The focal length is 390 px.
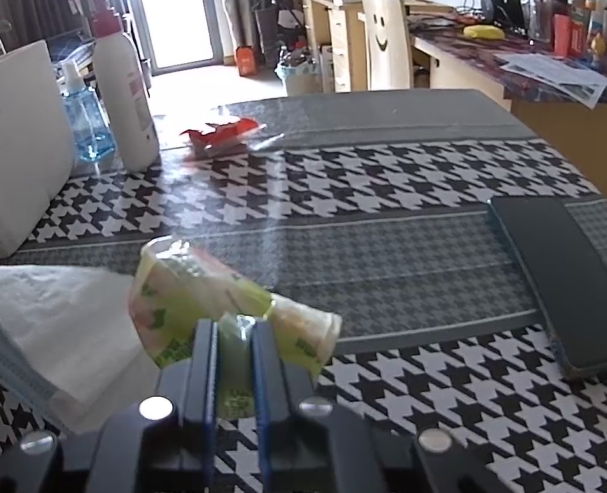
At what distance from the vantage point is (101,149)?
1.373 ft

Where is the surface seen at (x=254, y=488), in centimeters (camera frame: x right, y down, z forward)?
(-1.7, 10.9, 15.1)

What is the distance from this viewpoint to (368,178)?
0.342 meters

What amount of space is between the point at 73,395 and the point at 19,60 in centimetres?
32.3

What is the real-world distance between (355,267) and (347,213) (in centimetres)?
6.0

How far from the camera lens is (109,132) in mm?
422

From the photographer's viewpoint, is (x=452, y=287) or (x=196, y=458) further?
(x=452, y=287)

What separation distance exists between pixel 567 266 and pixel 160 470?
26.9 cm

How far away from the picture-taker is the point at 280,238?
0.934 feet

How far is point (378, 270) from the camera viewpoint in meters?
0.255

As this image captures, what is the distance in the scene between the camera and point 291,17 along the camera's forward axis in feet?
9.066

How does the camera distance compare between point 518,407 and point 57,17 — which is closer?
point 518,407

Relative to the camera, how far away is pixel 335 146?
394 millimetres

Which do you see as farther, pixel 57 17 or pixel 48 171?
pixel 57 17

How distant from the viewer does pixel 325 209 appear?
309mm

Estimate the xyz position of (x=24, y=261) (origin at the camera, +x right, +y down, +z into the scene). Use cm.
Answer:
(-23.8, 1.6, 27.5)

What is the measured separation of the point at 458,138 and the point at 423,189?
0.414 ft

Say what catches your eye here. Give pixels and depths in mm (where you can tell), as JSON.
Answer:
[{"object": "green-and-white tissue pack", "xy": [214, 315]}, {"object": "blue sanitizer bottle", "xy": [83, 116], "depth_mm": 388}, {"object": "dark phone", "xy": [565, 282], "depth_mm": 216}]
